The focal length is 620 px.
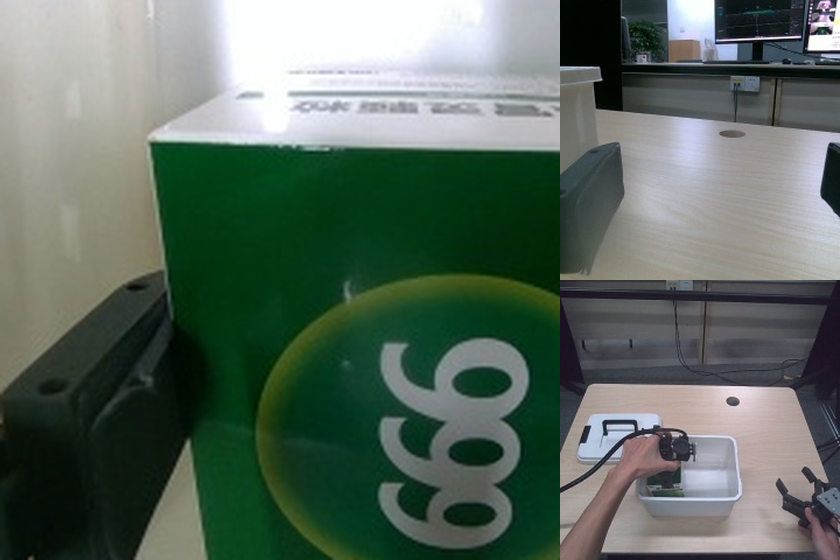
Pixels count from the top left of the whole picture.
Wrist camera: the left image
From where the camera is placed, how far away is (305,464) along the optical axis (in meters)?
0.085

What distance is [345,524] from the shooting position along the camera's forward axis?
0.285 ft

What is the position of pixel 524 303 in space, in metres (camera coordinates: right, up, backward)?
(0.030, -0.003, -0.072)

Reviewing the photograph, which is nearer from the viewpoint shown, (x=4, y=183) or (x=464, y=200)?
(x=464, y=200)

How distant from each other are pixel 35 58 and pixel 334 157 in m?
0.108

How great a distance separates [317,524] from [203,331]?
0.106ft

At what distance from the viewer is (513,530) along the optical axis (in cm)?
8.3

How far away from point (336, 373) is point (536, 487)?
0.032 meters

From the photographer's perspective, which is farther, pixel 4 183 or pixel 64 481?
pixel 4 183

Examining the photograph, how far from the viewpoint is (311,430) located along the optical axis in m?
0.083

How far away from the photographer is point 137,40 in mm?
149

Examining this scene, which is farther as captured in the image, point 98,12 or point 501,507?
point 98,12

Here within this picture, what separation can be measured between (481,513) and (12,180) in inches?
5.25

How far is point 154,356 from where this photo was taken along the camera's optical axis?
0.261 feet

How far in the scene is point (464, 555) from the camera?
85mm

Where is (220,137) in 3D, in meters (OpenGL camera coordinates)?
(-0.006, 0.016, -0.072)

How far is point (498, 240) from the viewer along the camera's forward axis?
0.229 ft

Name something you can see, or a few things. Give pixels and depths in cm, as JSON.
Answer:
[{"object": "green box", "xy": [464, 345], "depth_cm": 7.5}]
